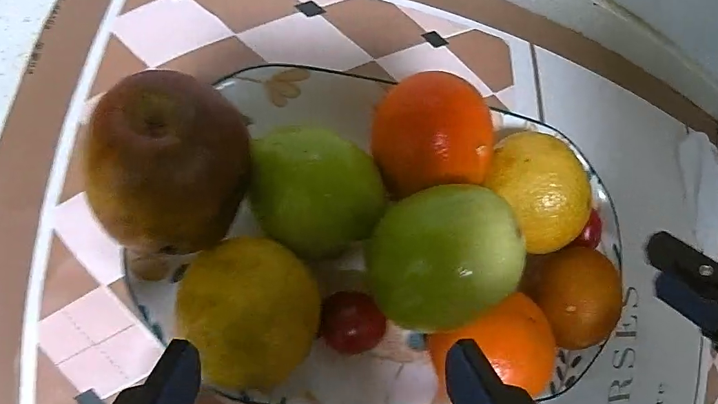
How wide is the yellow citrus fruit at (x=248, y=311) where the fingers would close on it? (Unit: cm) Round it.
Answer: About 5 cm across.
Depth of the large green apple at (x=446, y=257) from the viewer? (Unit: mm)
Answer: The large green apple at (x=446, y=257) sits about 133 mm away.
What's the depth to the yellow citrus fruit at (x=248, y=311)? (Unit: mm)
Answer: Approximately 137 mm.
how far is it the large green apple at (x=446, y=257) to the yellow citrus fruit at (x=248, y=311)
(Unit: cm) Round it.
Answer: Roughly 7 cm.
